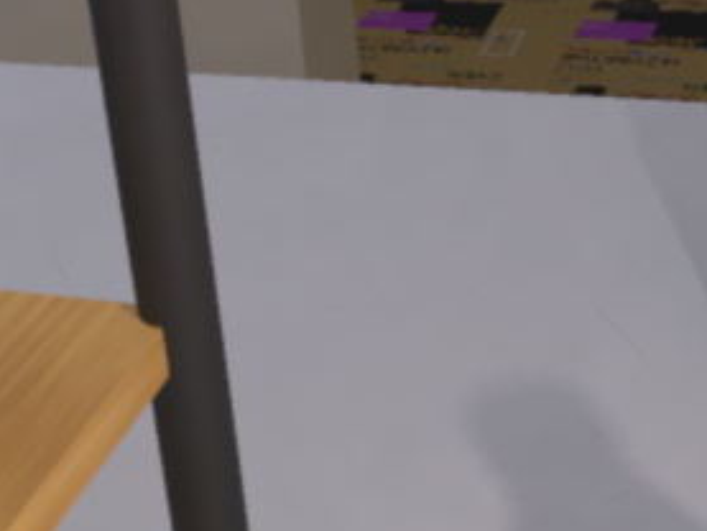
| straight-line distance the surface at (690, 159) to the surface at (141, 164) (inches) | 20.2 |
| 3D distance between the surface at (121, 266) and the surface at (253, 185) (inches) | 3.5 |
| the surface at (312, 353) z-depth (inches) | 32.4 |
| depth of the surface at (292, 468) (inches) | 29.7 |
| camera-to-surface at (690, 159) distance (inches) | 37.2 |
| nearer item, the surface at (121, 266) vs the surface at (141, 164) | surface at (141, 164) |
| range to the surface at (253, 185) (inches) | 37.8 |
